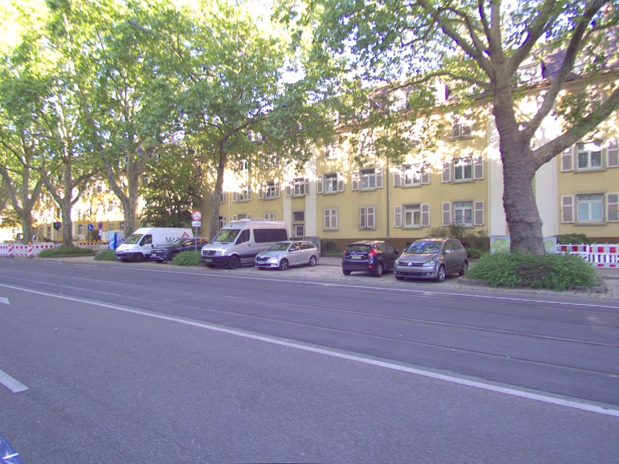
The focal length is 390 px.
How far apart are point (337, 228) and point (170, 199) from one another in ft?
74.3

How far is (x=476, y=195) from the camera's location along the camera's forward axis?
26.0m

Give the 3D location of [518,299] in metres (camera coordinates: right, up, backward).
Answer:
(4.91, -1.55, -9.46)

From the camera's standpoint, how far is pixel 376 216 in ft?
98.3

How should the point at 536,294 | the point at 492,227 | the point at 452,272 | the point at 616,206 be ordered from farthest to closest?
the point at 492,227, the point at 616,206, the point at 452,272, the point at 536,294

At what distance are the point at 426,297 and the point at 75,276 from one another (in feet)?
44.6

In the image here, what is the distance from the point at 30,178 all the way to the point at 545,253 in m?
53.7

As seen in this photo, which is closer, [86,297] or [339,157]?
[86,297]

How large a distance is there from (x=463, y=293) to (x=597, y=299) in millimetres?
3188

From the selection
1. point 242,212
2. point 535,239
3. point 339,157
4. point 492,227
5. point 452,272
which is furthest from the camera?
point 242,212

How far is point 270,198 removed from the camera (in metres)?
36.2

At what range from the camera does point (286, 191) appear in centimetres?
3471

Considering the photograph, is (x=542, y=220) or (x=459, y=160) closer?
(x=542, y=220)

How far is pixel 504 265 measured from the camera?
1341 centimetres

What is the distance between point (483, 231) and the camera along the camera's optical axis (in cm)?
2473

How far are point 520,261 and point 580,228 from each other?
12735mm

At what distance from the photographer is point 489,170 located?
83.8 feet

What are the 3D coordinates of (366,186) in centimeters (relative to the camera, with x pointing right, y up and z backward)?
(447, 347, -3091)

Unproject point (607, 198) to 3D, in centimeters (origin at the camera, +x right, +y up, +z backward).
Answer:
(1627, 179, -2224)

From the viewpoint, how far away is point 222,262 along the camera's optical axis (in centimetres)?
1953

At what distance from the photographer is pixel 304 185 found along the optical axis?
110 feet

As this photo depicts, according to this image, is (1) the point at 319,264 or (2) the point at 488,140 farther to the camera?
(2) the point at 488,140

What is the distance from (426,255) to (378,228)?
1533 centimetres
